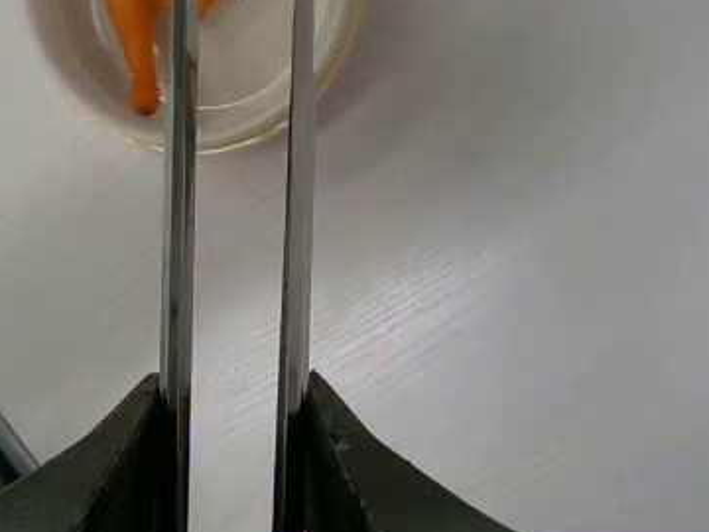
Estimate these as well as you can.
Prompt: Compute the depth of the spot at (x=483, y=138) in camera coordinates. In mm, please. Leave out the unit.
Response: 304

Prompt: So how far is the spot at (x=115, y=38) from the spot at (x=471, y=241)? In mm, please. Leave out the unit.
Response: 157

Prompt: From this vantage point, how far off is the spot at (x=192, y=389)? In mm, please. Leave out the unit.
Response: 325

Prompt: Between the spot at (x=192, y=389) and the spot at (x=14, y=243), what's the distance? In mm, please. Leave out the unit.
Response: 98

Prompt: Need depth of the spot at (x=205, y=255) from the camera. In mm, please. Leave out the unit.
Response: 314

